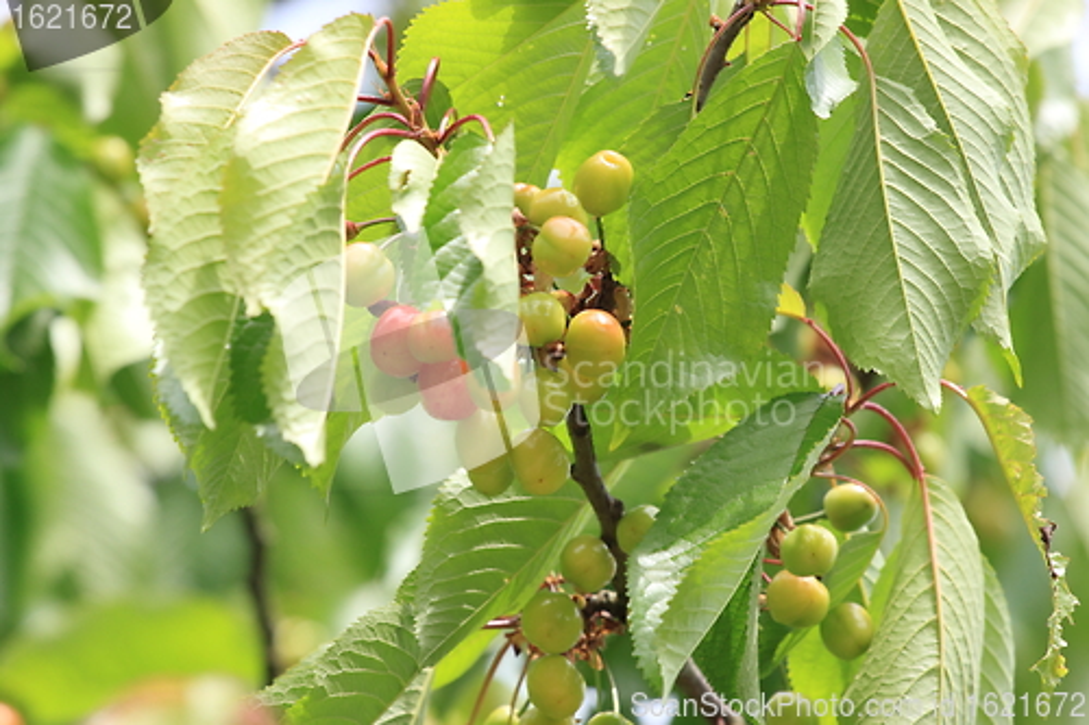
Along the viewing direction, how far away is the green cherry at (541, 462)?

48.2 cm

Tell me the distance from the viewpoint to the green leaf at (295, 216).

41.2 cm

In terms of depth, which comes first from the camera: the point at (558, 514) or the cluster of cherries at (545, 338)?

the cluster of cherries at (545, 338)

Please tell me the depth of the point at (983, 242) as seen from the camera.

47.6 cm

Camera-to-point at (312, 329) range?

40.7 cm

